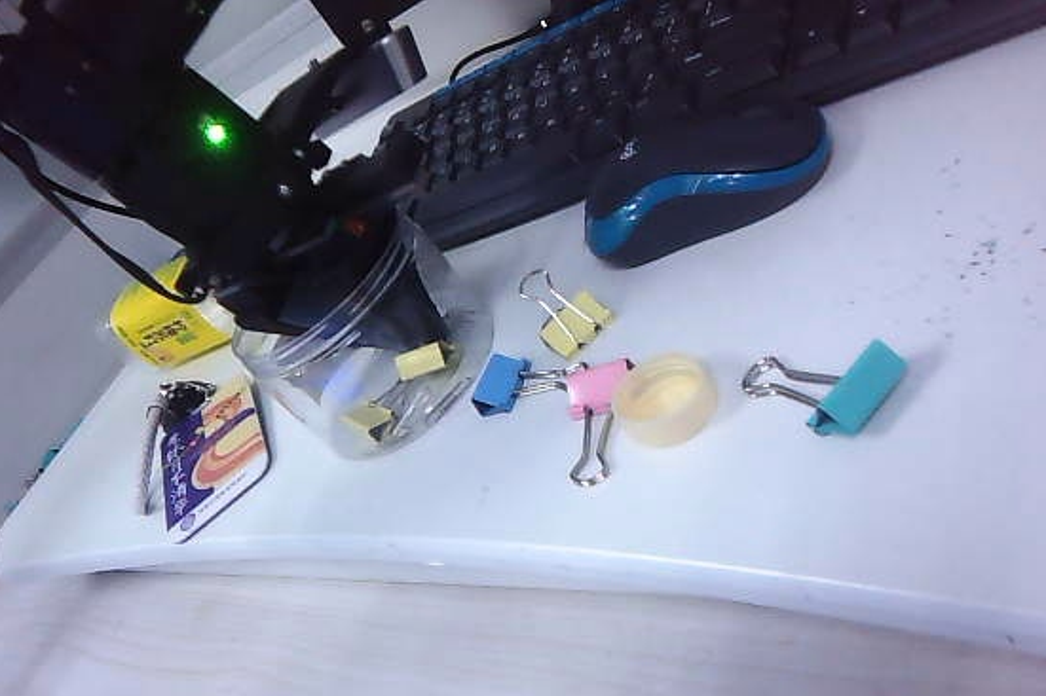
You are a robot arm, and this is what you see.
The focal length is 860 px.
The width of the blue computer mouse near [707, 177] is 4.7 cm.
